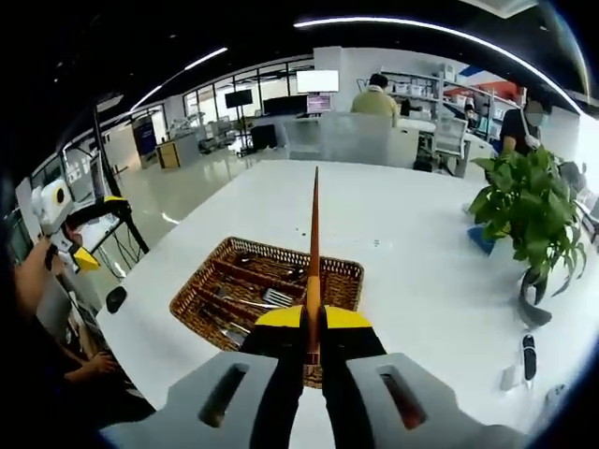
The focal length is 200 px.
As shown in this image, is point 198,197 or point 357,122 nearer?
point 357,122

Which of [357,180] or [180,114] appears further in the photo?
[180,114]

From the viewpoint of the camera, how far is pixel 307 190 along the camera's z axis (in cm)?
78.4

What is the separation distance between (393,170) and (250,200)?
702mm

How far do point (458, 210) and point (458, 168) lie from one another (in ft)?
6.91

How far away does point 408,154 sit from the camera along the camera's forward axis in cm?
240.2

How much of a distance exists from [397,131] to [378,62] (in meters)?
2.68

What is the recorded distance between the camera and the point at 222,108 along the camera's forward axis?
496.5 cm

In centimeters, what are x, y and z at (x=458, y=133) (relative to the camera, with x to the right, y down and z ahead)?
(190.1, -109.5, 184.1)

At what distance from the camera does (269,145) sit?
4.38 meters

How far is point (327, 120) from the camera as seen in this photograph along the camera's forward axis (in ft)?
3.73

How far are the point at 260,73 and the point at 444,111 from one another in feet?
16.18

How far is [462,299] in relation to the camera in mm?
333

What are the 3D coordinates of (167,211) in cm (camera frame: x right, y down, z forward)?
(-220.8, -9.7, 246.1)

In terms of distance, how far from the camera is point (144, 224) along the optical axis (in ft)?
7.26

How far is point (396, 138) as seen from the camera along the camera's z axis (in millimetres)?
2251

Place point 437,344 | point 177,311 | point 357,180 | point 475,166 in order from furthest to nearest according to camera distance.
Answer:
point 475,166 > point 357,180 > point 177,311 > point 437,344

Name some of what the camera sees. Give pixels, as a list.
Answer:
- thin orange stick (314, 253)
